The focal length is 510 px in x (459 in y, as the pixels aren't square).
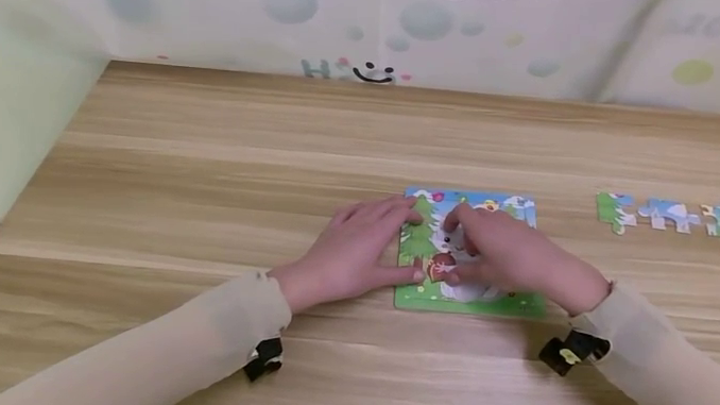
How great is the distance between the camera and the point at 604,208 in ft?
1.863

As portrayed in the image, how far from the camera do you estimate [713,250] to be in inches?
21.15

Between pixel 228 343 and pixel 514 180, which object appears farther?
pixel 514 180

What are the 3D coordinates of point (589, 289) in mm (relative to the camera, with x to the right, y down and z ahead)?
(188, 79, 412)

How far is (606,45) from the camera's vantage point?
0.555 metres

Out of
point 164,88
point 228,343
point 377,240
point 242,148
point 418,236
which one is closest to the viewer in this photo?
point 228,343

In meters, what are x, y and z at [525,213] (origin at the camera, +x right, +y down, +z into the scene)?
(0.188, 0.014, 0.566)

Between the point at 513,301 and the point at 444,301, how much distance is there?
70mm

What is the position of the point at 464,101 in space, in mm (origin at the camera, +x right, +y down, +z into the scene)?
(141, -148, 659)

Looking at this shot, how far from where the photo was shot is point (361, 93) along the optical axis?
66.9 centimetres

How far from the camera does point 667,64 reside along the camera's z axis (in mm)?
586

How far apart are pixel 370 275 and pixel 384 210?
0.262ft

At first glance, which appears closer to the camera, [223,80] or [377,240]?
[377,240]

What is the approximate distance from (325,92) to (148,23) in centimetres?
22.5

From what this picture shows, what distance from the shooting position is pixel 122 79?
2.302 ft

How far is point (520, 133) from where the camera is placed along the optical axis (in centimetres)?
62.6

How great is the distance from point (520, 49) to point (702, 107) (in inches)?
11.64

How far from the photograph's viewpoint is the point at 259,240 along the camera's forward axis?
0.561 meters

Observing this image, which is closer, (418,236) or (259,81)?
(418,236)

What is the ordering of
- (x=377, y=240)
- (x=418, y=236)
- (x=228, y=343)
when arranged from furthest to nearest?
(x=418, y=236), (x=377, y=240), (x=228, y=343)

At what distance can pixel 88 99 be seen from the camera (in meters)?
0.681

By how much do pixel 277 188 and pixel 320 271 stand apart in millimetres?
160

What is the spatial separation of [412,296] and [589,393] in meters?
0.189
